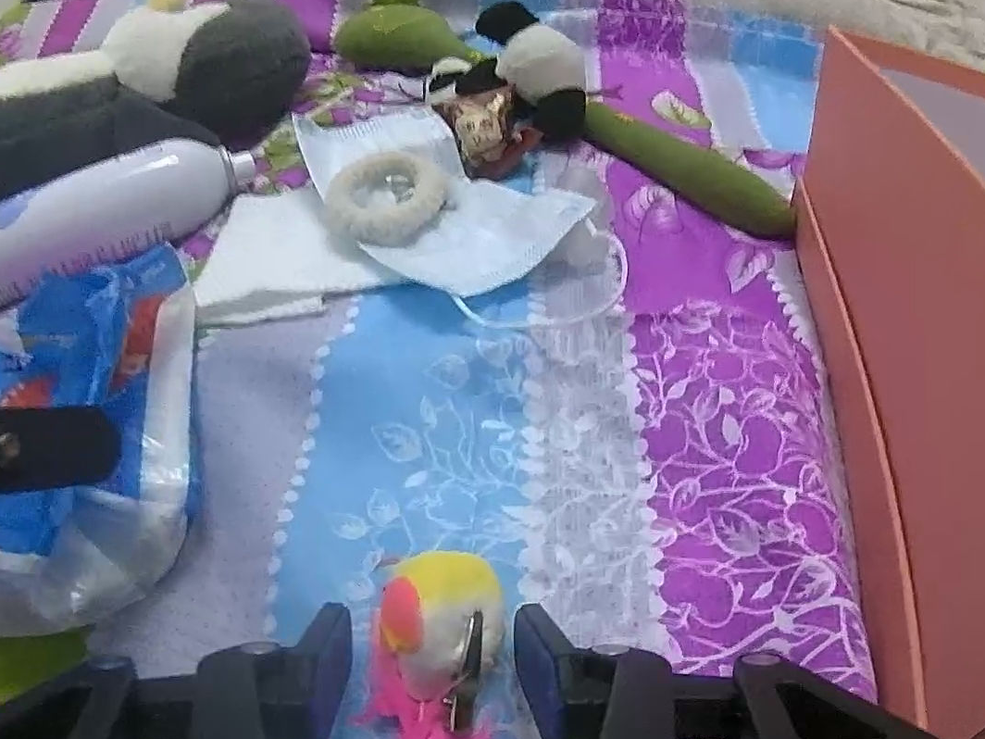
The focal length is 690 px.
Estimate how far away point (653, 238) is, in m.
0.325
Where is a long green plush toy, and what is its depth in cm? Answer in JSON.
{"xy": [386, 35], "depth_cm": 49.6}
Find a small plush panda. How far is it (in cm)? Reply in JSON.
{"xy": [541, 60], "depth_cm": 35.4}
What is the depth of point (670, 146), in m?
0.347
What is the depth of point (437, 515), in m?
0.216
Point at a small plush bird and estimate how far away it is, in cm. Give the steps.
Position in the image: (432, 595)
Opposite edges: (403, 560), (464, 657)
Span in pixels = sqrt((464 - 403)**2 + (657 - 560)**2) = 115 px
Real span ~ 2.6 cm
Depth = focal length * real span / span in pixels = 690 * 2.6 / 115 = 15.6 cm
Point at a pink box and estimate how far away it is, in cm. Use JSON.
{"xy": [978, 240], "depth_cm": 12.0}
